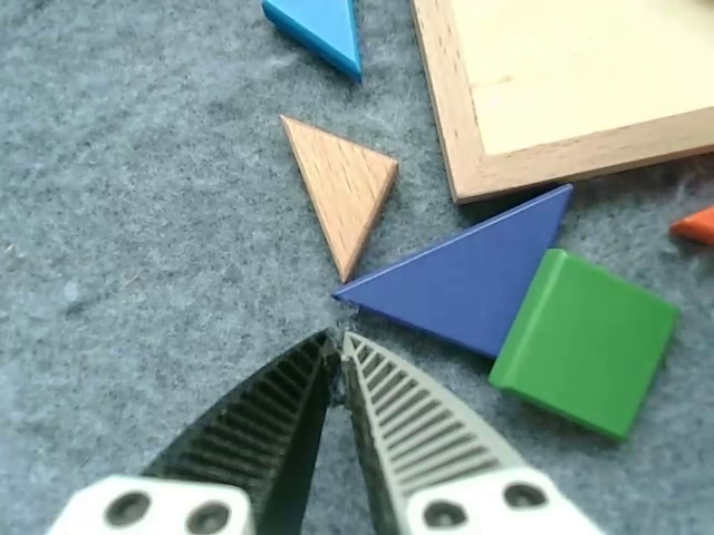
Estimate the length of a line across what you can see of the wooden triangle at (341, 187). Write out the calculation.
Physical size ~ 2.4 cm
Opposite edges: (311, 199), (397, 167)
Size in pixels = sqrt((397 - 311)**2 + (199 - 167)**2) = 92 px
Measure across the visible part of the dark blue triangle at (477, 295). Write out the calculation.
Physical size ~ 2.9 cm
Opposite edges: (452, 240), (501, 347)
Size in pixels = sqrt((501 - 452)**2 + (347 - 240)**2) = 118 px
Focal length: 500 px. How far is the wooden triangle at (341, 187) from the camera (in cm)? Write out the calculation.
Distance = focal length * physical size / size in pixels = 500 * 2.4 / 92 = 13.0 cm
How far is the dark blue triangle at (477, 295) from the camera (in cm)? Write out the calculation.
Distance = focal length * physical size / size in pixels = 500 * 2.9 / 118 = 12.3 cm
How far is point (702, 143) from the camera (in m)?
0.12
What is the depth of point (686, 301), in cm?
12.9
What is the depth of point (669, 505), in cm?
12.5
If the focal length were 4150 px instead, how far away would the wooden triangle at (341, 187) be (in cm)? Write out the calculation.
Distance = focal length * physical size / size in pixels = 4150 * 2.4 / 92 = 108.3 cm
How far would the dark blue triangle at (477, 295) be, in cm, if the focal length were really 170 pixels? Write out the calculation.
Distance = focal length * physical size / size in pixels = 170 * 2.9 / 118 = 4.2 cm
